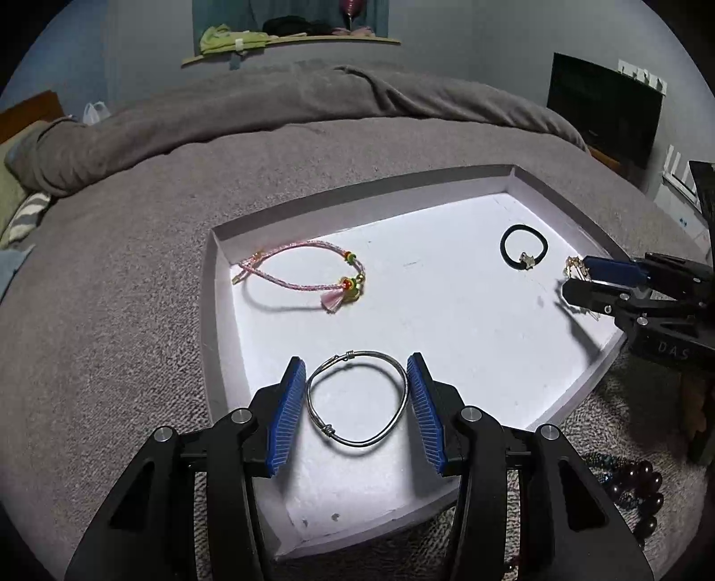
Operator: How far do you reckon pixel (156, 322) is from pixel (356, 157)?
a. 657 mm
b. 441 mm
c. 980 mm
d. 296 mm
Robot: d
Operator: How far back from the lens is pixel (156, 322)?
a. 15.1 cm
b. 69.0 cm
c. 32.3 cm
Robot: a
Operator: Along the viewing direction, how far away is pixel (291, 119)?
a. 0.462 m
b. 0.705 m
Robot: a
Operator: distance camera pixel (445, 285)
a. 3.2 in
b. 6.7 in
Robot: b
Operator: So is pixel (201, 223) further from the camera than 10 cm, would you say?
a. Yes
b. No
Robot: a
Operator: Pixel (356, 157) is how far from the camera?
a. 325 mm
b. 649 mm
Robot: a
